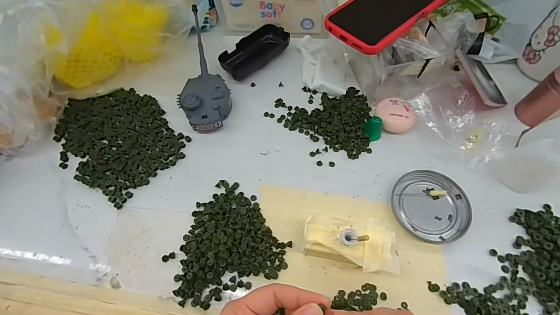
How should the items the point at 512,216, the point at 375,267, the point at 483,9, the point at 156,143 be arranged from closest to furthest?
the point at 375,267 < the point at 512,216 < the point at 156,143 < the point at 483,9

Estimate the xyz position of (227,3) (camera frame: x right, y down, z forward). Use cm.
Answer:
(-7.8, -22.9, 40.8)

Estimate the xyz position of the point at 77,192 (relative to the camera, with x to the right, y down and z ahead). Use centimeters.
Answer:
(-24.5, 4.2, 33.3)

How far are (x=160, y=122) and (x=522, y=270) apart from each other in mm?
441

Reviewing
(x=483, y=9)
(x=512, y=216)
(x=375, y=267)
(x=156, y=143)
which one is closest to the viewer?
(x=375, y=267)

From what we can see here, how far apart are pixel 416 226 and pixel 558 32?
0.964 feet

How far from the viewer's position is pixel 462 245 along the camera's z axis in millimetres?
279

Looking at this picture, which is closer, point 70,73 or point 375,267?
point 375,267

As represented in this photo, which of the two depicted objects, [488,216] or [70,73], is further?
[70,73]

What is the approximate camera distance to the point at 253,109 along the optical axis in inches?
14.89

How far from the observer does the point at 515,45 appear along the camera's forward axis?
0.378 m

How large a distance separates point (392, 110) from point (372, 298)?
21.4 centimetres

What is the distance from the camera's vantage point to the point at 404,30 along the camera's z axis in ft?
1.044

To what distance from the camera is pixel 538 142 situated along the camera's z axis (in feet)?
0.881

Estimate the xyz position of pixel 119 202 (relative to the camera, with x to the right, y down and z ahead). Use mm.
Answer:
(-188, 53, 321)

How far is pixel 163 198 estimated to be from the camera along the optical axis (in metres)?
0.324

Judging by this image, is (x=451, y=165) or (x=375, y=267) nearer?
(x=375, y=267)

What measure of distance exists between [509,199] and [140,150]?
0.435 metres

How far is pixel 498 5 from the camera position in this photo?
39.2cm

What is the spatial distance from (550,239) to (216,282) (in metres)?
0.336

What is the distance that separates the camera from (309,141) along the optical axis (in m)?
0.350

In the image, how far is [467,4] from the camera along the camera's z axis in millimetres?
404

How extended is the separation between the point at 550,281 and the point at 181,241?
363 mm
